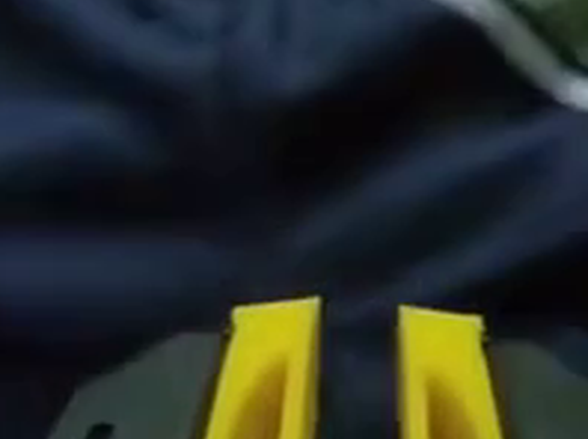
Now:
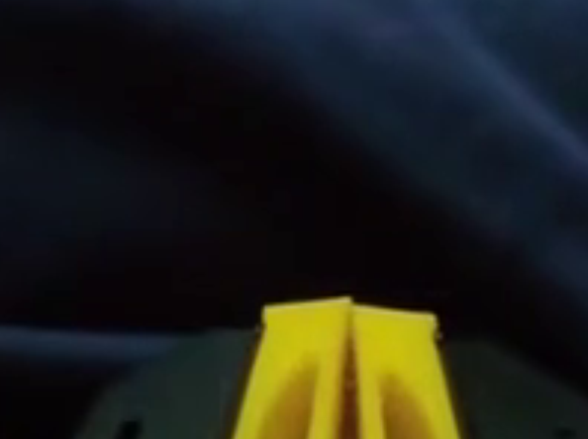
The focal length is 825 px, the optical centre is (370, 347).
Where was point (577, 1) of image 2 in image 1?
out of view
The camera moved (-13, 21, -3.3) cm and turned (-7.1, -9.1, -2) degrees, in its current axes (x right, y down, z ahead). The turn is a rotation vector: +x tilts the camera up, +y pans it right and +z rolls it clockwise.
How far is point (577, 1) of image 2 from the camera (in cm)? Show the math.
Same point in image 1: out of view, so can't triangulate
Depth by eye ≈ 22.5 cm
